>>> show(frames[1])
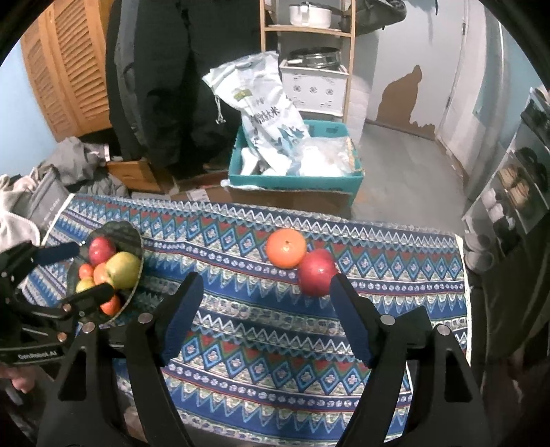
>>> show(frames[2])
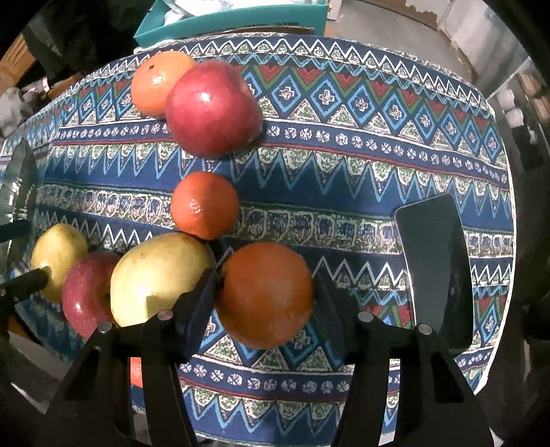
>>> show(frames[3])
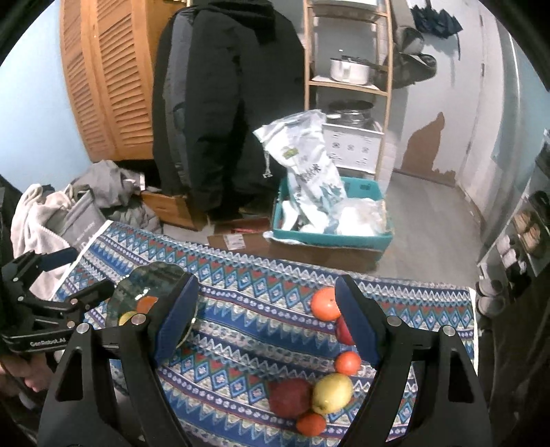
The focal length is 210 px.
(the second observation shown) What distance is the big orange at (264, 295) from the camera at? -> 0.092 metres
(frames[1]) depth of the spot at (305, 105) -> 0.633 metres
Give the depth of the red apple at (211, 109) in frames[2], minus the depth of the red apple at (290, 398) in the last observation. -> -0.120 metres
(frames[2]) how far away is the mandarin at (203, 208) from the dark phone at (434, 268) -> 0.184 metres
